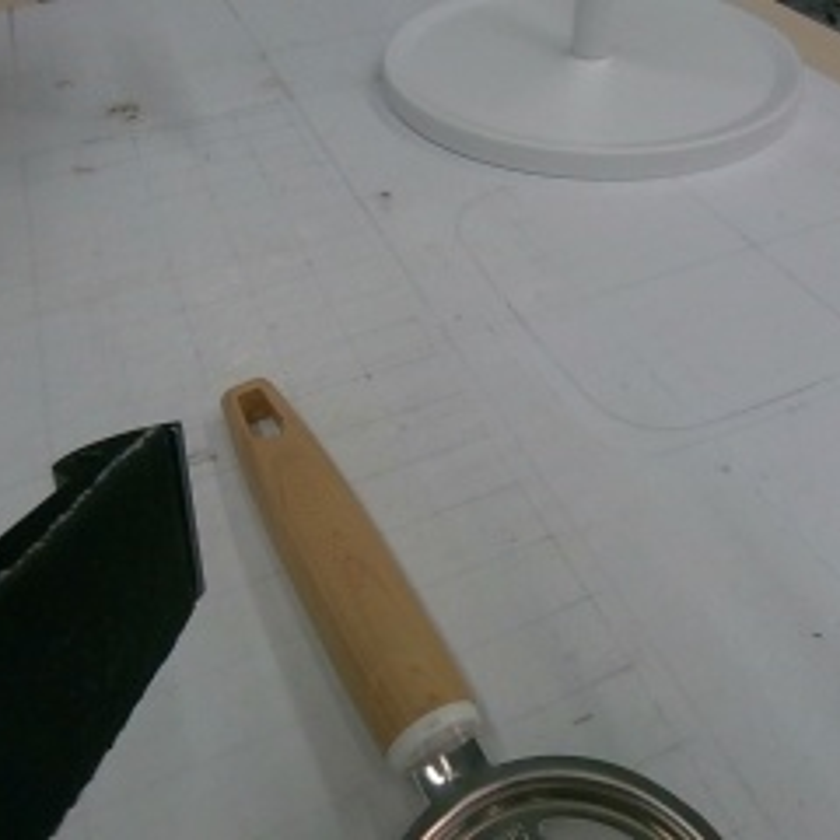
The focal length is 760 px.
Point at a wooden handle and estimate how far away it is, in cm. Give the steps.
Location: (376, 628)
Edges: (300, 590), (386, 543)
Size in the image = √((386 - 300)² + (590 - 543)²) = 98 px
Real size ≈ 2.2 cm
Distance = focal length · real size / size in the image = 760 · 2.2 / 98 = 17.1 cm
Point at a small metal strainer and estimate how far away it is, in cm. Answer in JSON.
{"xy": [551, 796], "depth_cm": 14.3}
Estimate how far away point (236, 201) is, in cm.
31.3
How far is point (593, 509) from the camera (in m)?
0.20
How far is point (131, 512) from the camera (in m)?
0.08
